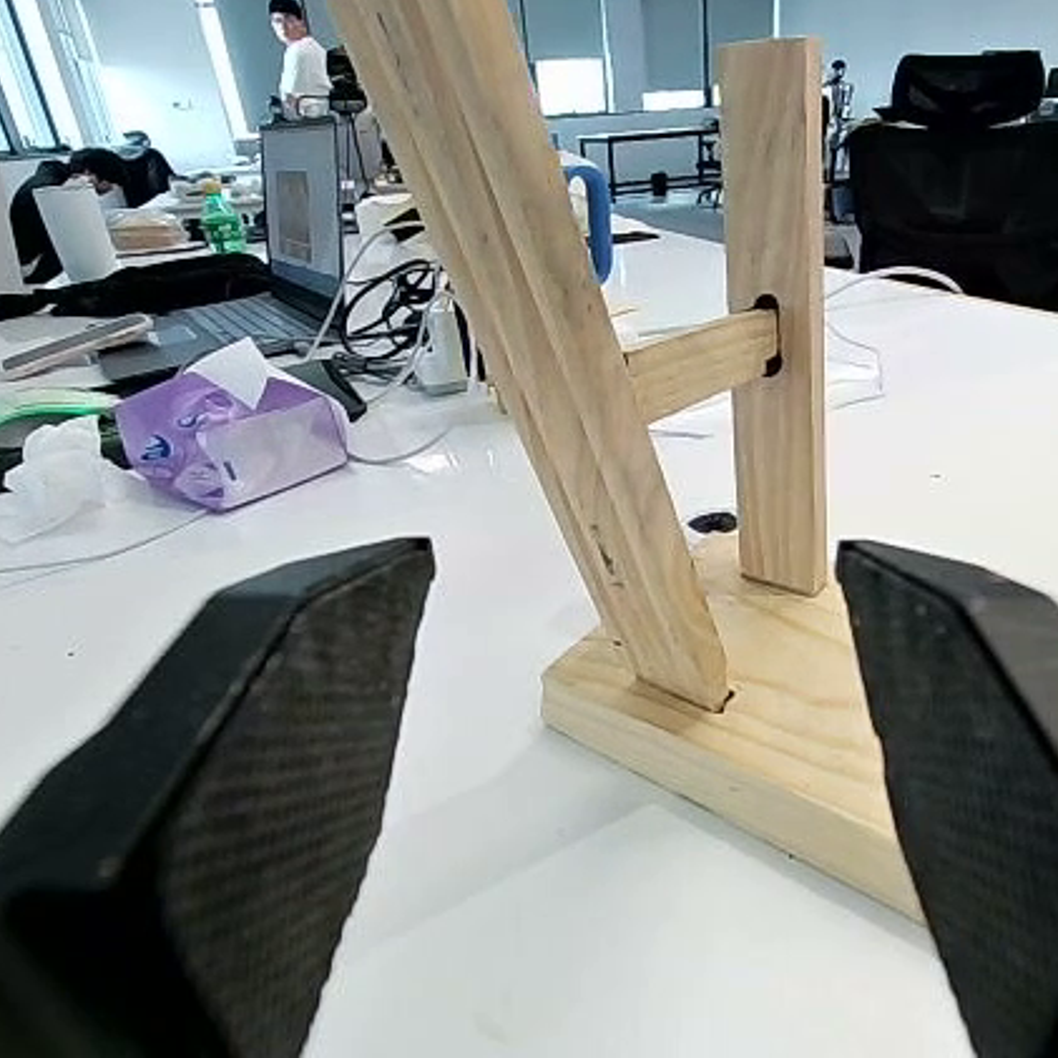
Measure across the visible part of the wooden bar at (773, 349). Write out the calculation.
Real span ≈ 20.7 cm
Edges: (769, 41), (777, 584)
Span in the image = √((777 − 769)² + (584 − 41)²) = 543 px
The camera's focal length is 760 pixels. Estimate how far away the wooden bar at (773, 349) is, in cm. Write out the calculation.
Depth = focal length × real span / span in the image = 760 × 20.7 / 543 = 29.0 cm
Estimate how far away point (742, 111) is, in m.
0.28
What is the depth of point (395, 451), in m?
0.59
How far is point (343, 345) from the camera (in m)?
0.85
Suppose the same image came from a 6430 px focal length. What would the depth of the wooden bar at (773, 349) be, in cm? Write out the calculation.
Depth = focal length × real span / span in the image = 6430 × 20.7 / 543 = 245.1 cm
